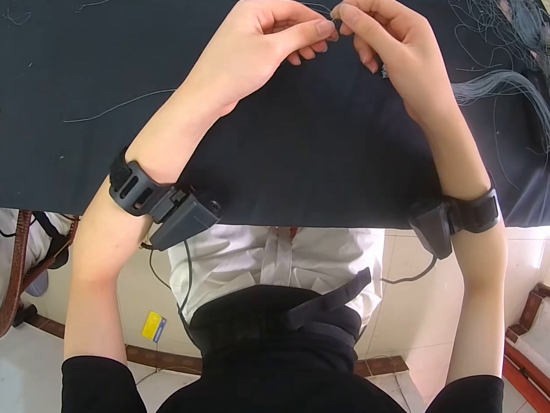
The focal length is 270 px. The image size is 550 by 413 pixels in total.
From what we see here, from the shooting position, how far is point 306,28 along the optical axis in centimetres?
16.0

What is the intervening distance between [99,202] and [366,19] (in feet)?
0.801

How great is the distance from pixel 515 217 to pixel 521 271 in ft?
3.595

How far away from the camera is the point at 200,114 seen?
166 millimetres

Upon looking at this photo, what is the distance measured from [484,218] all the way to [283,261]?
311 millimetres

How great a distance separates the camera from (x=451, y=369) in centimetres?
20.1

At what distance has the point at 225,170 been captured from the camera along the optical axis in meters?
0.239

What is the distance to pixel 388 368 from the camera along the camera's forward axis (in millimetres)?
920

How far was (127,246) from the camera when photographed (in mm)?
213

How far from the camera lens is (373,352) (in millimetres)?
1017

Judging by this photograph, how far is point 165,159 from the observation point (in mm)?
180

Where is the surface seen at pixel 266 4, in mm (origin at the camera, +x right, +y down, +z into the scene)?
(-6, -140, 152)

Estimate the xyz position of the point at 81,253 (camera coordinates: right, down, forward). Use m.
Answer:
(-0.171, 0.043, 0.195)

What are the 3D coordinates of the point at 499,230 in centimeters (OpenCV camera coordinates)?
(22.4, 2.5, 20.3)

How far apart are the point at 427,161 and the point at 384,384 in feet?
3.355

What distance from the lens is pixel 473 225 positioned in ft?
0.663

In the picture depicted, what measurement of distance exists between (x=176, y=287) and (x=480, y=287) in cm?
47.6

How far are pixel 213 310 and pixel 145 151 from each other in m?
0.311
